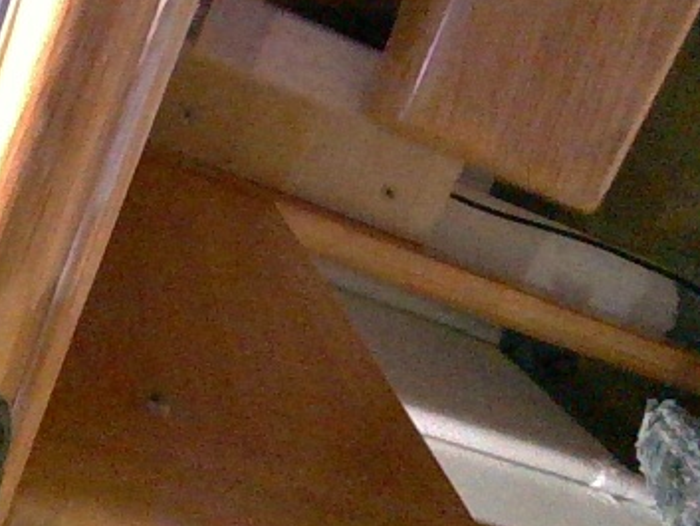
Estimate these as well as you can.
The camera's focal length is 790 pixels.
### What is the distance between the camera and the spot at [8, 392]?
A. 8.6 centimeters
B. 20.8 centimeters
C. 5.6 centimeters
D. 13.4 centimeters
D

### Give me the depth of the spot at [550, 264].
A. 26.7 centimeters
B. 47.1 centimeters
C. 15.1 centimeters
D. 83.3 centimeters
D

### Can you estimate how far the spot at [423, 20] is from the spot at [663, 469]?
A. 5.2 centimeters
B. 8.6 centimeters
B

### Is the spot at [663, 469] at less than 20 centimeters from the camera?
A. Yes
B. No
A

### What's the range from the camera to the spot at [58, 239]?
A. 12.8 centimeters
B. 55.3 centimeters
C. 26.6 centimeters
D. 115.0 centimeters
A

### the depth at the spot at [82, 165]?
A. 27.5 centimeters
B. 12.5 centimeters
B

